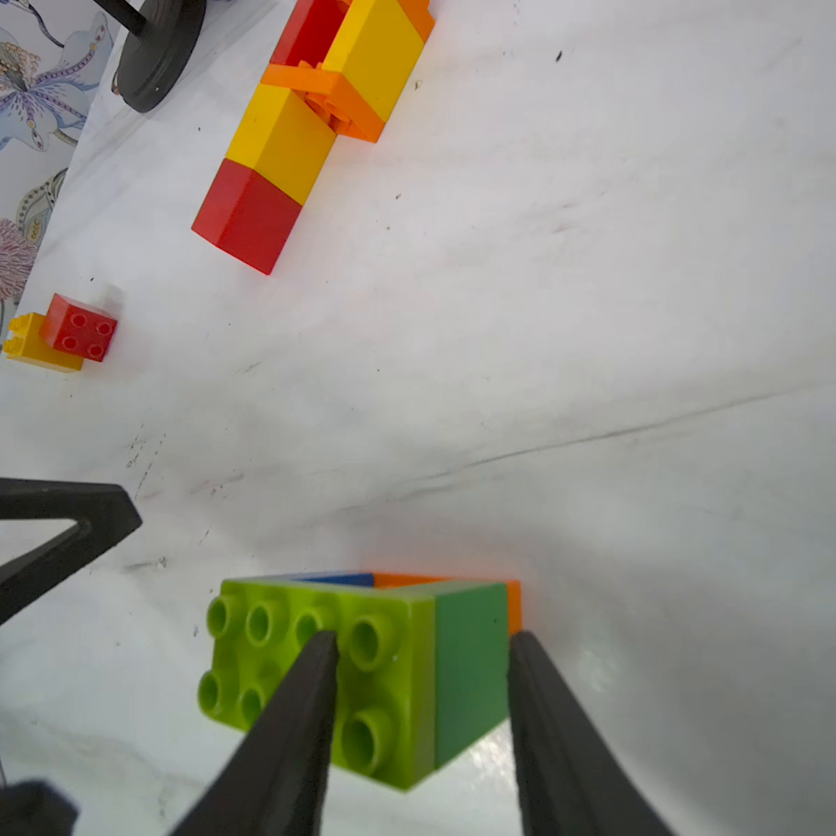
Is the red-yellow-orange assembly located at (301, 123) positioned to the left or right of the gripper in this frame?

left

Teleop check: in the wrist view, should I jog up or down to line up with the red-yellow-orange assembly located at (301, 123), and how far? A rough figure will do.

4in up

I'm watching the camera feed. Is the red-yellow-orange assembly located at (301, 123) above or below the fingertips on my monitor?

above

